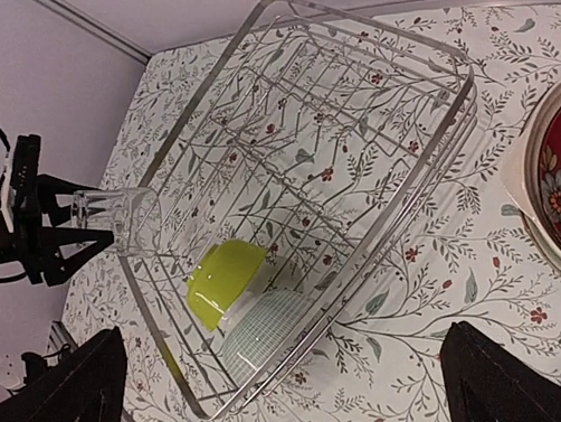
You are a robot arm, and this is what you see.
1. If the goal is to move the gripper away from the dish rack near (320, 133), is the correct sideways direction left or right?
Left
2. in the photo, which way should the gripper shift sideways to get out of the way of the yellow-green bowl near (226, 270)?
Right
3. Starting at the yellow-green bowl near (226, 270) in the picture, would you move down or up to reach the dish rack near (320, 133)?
Up
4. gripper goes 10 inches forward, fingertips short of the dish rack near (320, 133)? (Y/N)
Y
